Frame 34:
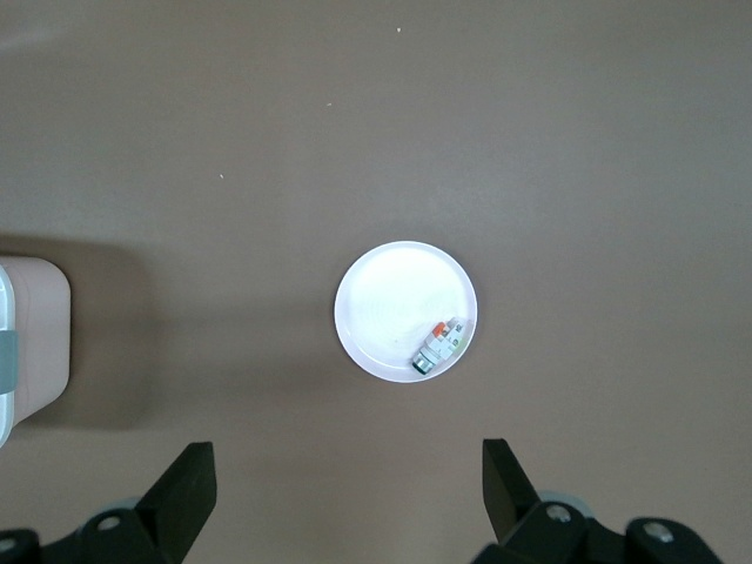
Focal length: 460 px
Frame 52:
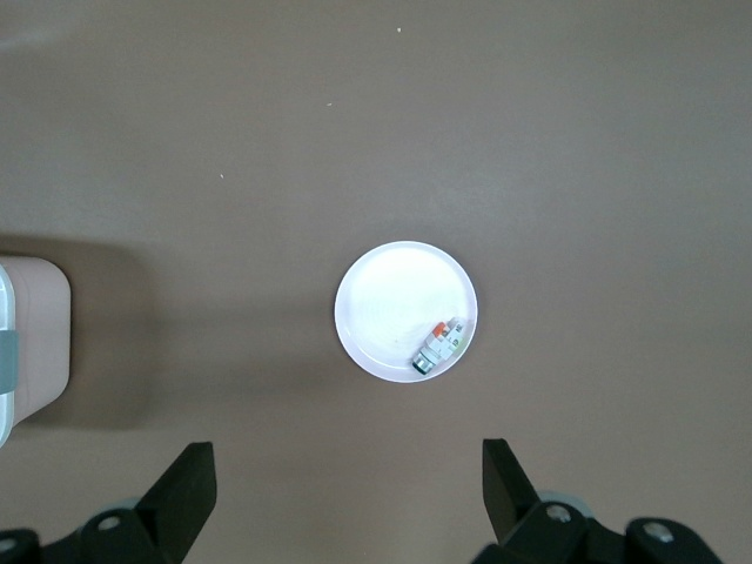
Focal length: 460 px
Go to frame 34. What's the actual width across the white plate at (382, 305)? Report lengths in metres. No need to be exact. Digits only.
0.19
